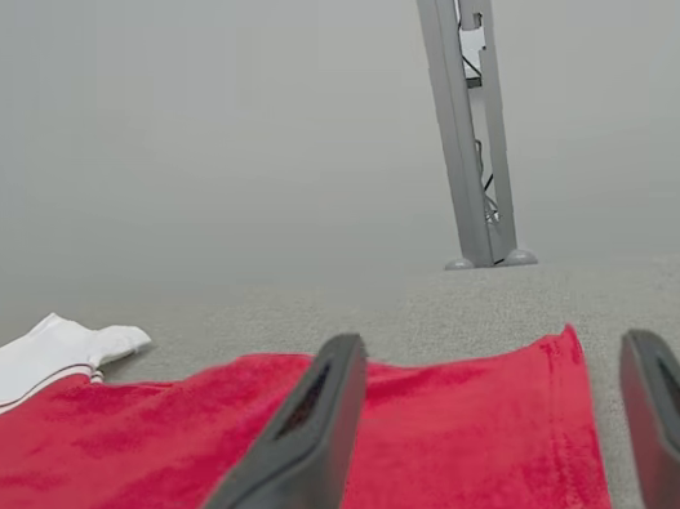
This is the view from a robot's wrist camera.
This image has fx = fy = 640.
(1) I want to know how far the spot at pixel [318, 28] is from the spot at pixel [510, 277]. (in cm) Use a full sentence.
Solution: Taking depth into account, the spot at pixel [318, 28] and the spot at pixel [510, 277] are 38.6 centimeters apart.
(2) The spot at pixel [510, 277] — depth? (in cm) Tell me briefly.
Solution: The depth of the spot at pixel [510, 277] is 41.0 centimeters.
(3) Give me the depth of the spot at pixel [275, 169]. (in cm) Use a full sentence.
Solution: Seen from the camera, the spot at pixel [275, 169] lies at a depth of 76.2 centimeters.
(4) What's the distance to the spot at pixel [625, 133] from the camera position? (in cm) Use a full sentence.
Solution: The camera is separated from the spot at pixel [625, 133] by 63.7 centimeters.
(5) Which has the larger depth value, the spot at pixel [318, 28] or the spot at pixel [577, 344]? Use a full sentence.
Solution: Of the spot at pixel [318, 28] and the spot at pixel [577, 344], the one farther from the camera is the spot at pixel [318, 28].
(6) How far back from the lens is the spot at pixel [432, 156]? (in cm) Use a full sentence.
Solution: Looking through the camera, the spot at pixel [432, 156] is about 70.2 centimeters away.
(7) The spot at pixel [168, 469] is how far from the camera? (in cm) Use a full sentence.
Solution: Looking through the camera, the spot at pixel [168, 469] is about 27.9 centimeters away.
